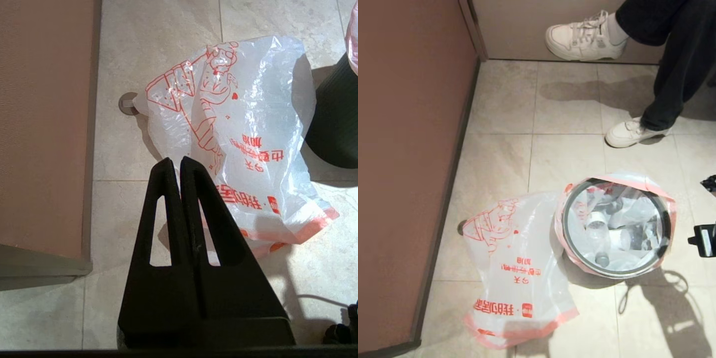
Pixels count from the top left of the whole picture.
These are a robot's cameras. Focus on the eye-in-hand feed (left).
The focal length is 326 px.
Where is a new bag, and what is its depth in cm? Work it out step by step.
Position in the image: (242, 129)
Endpoints: (197, 53), (308, 239)
Apparent size = sqrt((308 - 197)^2 + (239 - 53)^2) = 217 px
Actual size ≈ 40.6 cm
Depth = focal length * actual size / apparent size = 326 * 40.6 / 217 = 61.0 cm
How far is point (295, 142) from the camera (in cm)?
62.4
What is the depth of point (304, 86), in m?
0.64
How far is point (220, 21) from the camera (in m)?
0.85
